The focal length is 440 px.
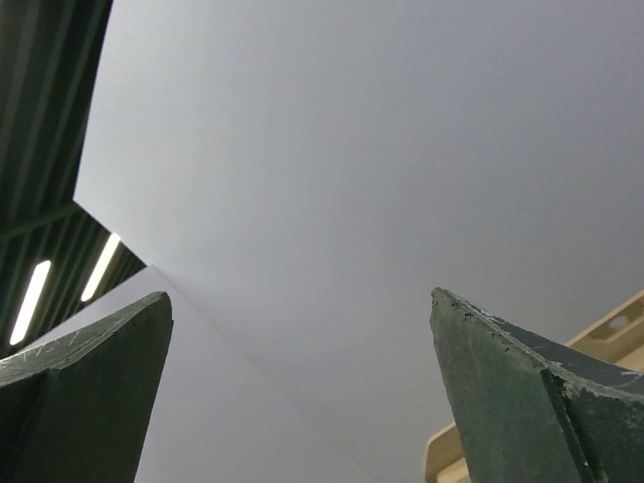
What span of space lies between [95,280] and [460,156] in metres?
4.607

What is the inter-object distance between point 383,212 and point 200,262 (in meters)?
0.487

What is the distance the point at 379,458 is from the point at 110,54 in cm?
111.2

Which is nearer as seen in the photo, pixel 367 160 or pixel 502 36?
pixel 502 36

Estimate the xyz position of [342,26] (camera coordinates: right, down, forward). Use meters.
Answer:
(0.031, -0.333, 0.682)

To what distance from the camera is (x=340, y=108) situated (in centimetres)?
73.7

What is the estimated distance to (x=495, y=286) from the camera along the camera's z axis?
762 millimetres

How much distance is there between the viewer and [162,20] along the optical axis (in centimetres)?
80.3

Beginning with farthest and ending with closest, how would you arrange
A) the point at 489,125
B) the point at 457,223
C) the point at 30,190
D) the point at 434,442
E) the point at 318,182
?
the point at 30,190, the point at 318,182, the point at 457,223, the point at 489,125, the point at 434,442

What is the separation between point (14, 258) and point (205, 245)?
3179 millimetres

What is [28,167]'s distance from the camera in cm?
280.4

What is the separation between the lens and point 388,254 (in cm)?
81.9

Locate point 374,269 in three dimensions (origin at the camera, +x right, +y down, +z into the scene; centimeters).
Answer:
(10.0, 5.3, 84.5)

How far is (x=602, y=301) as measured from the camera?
2.299 ft

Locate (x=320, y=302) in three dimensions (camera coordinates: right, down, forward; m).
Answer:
(-0.004, 0.131, 0.937)

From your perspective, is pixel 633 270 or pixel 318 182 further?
pixel 318 182

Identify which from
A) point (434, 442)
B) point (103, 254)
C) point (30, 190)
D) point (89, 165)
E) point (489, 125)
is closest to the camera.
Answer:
point (434, 442)

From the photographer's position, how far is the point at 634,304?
0.333 m

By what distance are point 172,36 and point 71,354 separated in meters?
0.860

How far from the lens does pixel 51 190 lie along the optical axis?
3.244m

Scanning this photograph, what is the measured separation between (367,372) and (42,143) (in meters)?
2.920

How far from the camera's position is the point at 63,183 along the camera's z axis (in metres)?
3.266

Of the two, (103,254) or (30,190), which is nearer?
(30,190)
